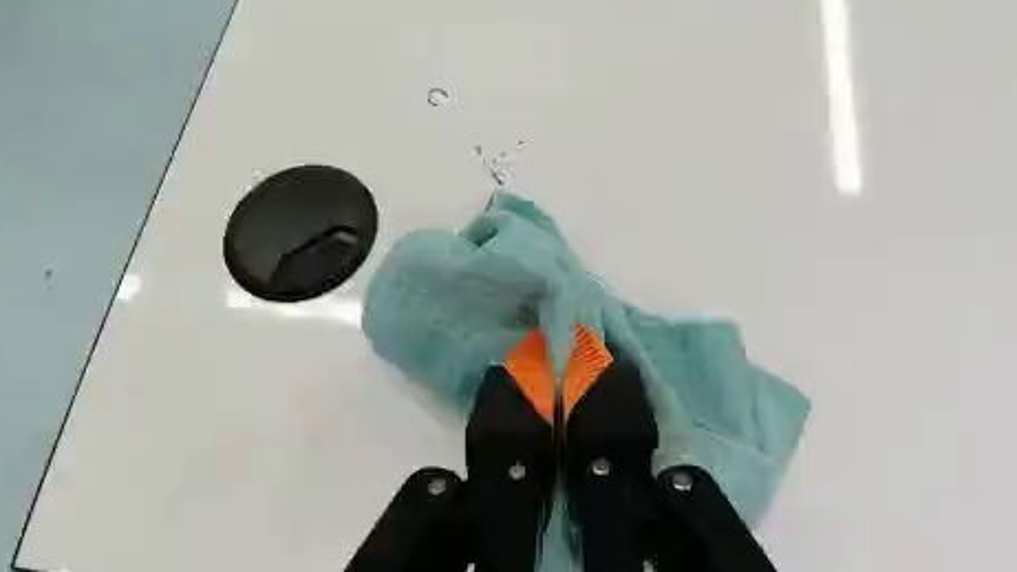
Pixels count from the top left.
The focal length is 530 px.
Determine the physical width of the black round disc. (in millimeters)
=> 89
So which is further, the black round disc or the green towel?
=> black round disc
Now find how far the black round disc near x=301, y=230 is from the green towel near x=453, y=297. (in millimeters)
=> 173
